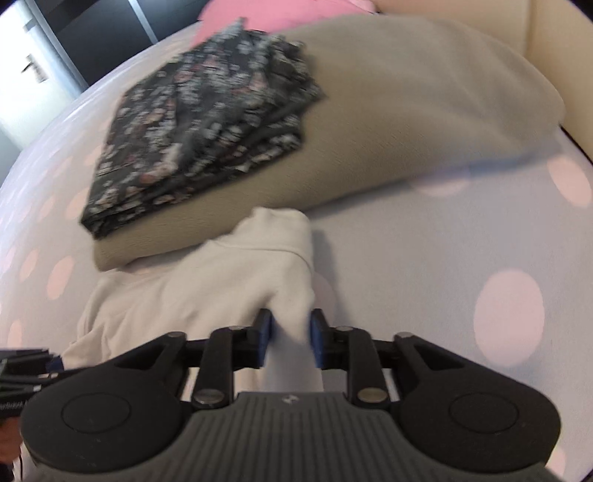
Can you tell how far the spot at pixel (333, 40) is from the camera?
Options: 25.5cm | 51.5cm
25.5cm
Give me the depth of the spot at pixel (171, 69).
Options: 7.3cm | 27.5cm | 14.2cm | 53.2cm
27.5cm
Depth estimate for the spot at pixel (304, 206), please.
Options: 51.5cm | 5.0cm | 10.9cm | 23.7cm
23.7cm
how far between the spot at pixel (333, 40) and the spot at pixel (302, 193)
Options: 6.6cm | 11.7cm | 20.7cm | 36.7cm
20.7cm
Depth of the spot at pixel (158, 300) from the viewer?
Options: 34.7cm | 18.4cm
18.4cm
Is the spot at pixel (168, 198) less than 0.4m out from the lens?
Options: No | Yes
Yes
